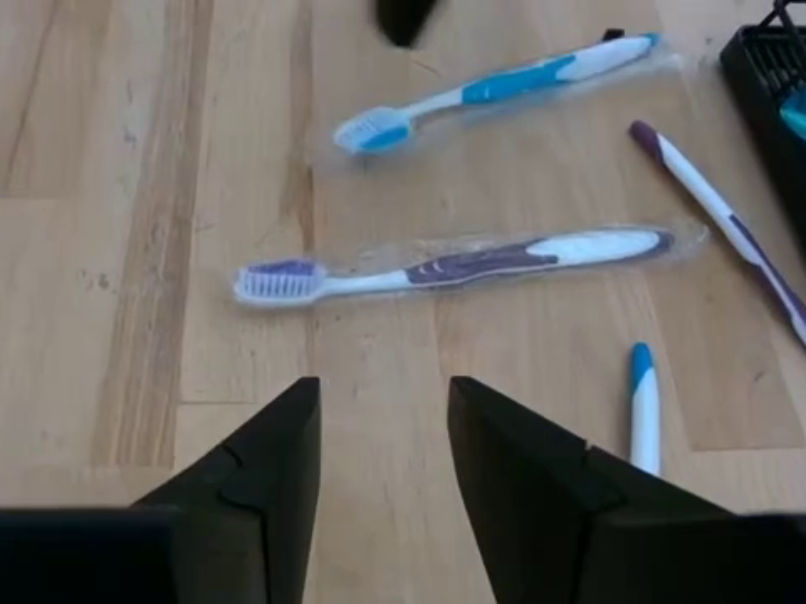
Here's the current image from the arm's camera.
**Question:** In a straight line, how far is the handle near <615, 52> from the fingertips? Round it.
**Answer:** Approximately 25 cm.

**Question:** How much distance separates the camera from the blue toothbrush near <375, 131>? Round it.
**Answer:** Approximately 23 cm.

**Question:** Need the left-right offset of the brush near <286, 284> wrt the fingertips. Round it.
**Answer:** 3 cm left.

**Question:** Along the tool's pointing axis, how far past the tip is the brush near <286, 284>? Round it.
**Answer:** Approximately 9 cm.

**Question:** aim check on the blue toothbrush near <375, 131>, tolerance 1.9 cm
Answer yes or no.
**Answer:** No.

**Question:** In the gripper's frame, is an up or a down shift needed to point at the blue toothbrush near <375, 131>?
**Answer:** Up.

